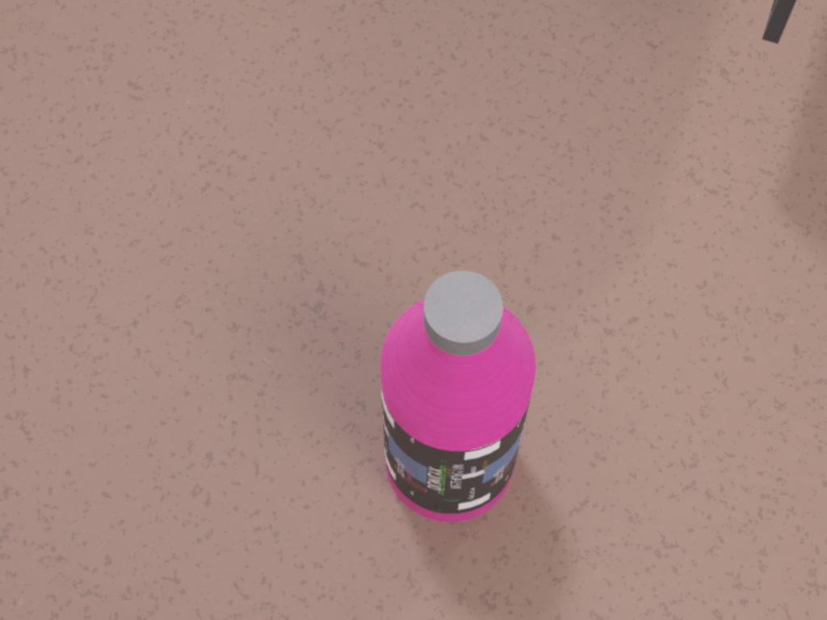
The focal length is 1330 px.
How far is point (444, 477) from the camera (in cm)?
59.4
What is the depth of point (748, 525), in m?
0.660
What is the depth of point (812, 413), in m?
0.684
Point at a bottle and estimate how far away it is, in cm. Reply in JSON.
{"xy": [455, 398], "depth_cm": 53.0}
